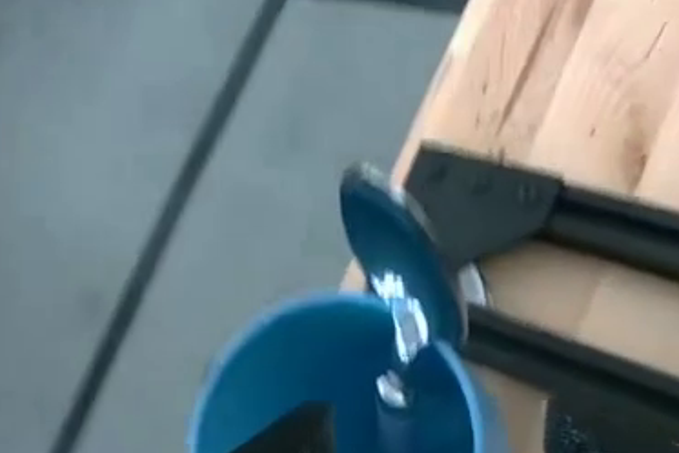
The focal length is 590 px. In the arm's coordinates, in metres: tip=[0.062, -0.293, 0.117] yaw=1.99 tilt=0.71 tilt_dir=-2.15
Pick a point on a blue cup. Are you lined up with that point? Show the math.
Blue cup: pixel (272, 373)
Where the gripper would land if lowered straight down: (561, 426)
Error right in the picture ≈ -0.063 m
Error up in the picture ≈ 0.013 m
Picture right, in the arm's axes = (cos(yaw), sin(yaw)) = (cos(1.99), sin(1.99)) = (-0.407, 0.913)
Picture up, in the arm's axes = (-sin(yaw), cos(yaw)) = (-0.913, -0.407)
Move = error right × picture right + error up × picture up = -0.063 × (-0.407, 0.913) + 0.013 × (-0.913, -0.407) = (0.014, -0.063) m
Goal = tip + move = (0.062, -0.293) + (0.014, -0.063) = (0.076, -0.356) m
Length of the move = √(0.014² + (-0.063)²) = 0.065 m
Lined up (within 0.02 m)? 0.065 ≥ 0.02, so no
